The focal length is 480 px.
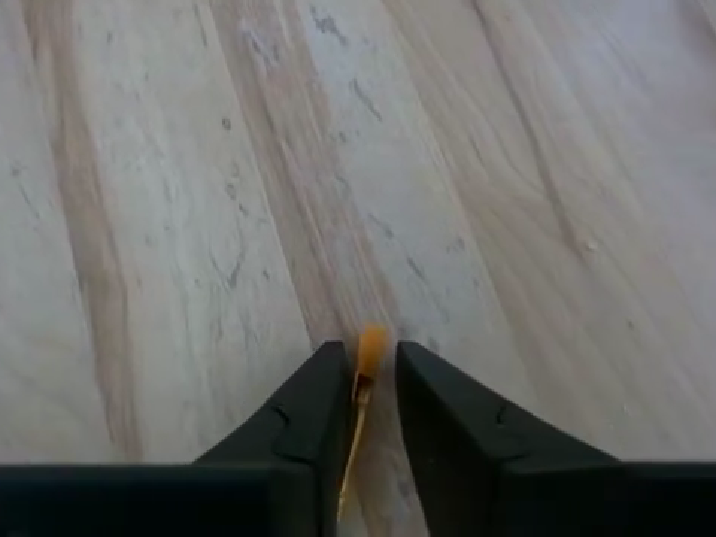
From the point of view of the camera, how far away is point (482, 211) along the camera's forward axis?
0.10 m

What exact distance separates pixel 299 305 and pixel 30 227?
53mm

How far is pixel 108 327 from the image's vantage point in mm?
79

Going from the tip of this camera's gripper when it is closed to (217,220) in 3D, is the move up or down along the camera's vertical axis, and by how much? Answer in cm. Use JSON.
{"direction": "up", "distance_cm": 2.9}

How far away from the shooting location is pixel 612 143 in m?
0.10

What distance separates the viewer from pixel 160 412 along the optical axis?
80 mm

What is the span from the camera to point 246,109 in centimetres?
9.6

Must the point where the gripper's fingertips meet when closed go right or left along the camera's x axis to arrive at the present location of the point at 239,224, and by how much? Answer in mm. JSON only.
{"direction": "left", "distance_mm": 23}

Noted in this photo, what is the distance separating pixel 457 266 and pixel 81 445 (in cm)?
7.4

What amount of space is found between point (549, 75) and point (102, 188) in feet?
0.30

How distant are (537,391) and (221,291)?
0.207 feet

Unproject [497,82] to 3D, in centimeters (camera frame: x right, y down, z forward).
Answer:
(2.9, -3.9, 10.3)

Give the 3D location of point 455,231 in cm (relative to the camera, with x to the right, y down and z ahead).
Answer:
(1.8, -0.7, 9.4)

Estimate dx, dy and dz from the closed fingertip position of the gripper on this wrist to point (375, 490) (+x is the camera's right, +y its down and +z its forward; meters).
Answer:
(0.001, 0.020, -0.022)

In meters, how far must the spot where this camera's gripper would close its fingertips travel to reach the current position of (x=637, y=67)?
0.09

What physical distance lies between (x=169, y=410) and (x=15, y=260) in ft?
0.13

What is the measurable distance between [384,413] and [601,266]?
53 mm

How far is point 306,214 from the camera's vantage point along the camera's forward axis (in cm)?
8.9

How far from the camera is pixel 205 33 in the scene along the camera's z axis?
97mm

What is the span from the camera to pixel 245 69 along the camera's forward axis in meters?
0.10

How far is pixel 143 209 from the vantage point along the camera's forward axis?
8.3 cm

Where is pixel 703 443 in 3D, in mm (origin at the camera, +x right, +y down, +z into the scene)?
(69, 35, 101)
